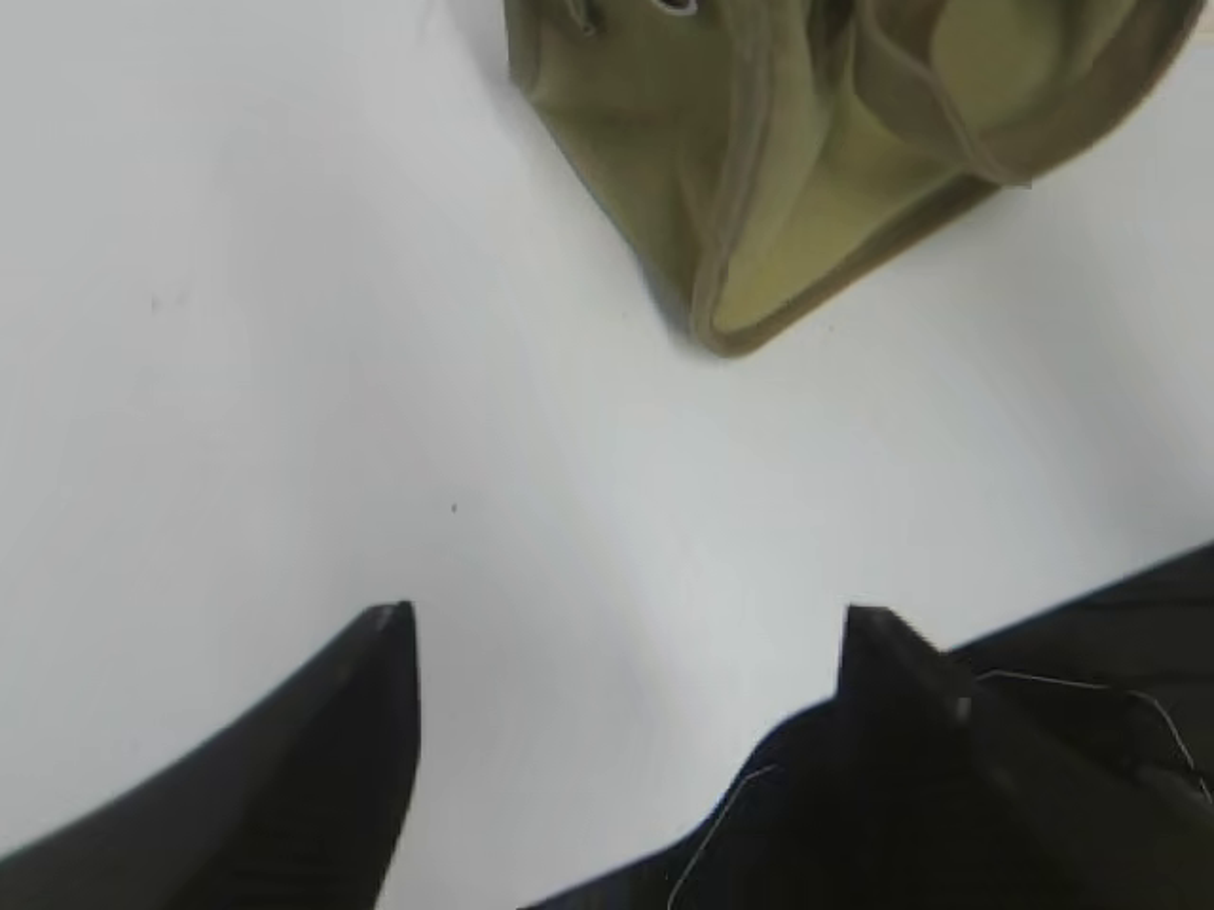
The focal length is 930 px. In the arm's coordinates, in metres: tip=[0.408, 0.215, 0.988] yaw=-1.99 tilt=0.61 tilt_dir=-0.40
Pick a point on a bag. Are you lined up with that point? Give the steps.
Bag: at (797, 152)
Where the gripper would land, going straight down: (623, 661)
Offset right in the image: about 0.047 m
Offset up in the image: about 0.139 m
Image right, in the arm's axes = (cos(yaw), sin(yaw)) = (cos(-1.99), sin(-1.99)) = (-0.407, -0.913)
Image up, in the arm's axes = (-sin(yaw), cos(yaw)) = (0.913, -0.407)
Move = offset right * image right + offset up * image up = 0.047 * (-0.407, -0.913) + 0.139 * (0.913, -0.407) = (0.108, -0.099) m
New position = tip + move = (0.408, 0.215) + (0.108, -0.099) = (0.516, 0.116) m
Length of the move = sqrt(0.108^2 + (-0.099)^2) = 0.147 m
Lined up (within 0.02 m)? 0.147 >= 0.02, so no
